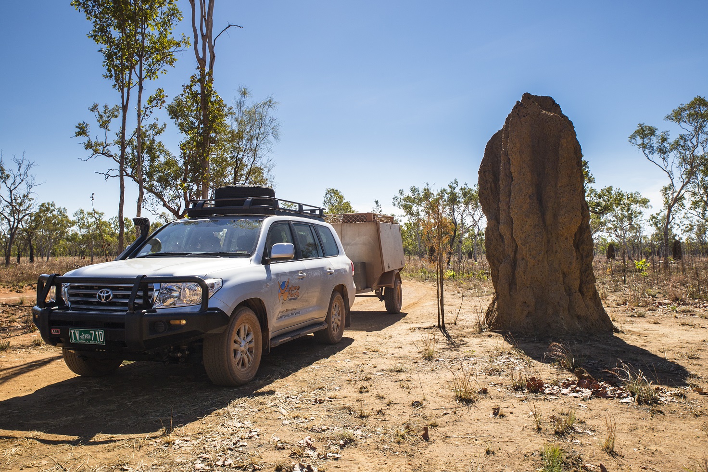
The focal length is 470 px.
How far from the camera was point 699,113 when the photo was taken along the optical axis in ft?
113

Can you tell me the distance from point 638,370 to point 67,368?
25.0ft

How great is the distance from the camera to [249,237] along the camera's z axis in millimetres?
6219

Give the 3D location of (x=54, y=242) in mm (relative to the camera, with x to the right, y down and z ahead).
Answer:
(-43173, 900, 68125)

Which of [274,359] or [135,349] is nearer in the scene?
[135,349]

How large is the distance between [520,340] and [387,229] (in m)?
5.28

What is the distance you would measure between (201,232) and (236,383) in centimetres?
212

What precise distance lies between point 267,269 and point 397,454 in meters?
3.04

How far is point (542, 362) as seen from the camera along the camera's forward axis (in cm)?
652

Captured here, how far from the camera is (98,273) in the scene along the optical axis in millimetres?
5031

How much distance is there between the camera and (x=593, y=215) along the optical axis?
4638cm

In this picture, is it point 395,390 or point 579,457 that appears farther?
point 395,390

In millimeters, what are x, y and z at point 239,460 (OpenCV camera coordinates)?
(-861, 1690, 3568)

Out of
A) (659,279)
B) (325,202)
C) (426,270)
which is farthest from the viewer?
(325,202)

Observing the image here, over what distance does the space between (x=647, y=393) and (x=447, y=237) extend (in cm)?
534

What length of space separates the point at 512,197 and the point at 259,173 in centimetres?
2114

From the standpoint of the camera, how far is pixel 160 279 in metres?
4.75

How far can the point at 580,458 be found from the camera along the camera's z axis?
352cm

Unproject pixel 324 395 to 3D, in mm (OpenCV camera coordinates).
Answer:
(-320, 1757, 5207)

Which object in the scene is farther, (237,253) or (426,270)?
(426,270)

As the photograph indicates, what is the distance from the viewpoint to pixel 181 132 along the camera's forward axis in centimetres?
2117

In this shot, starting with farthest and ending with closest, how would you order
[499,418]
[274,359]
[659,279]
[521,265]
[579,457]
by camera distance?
[659,279], [521,265], [274,359], [499,418], [579,457]

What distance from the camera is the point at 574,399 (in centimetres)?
495
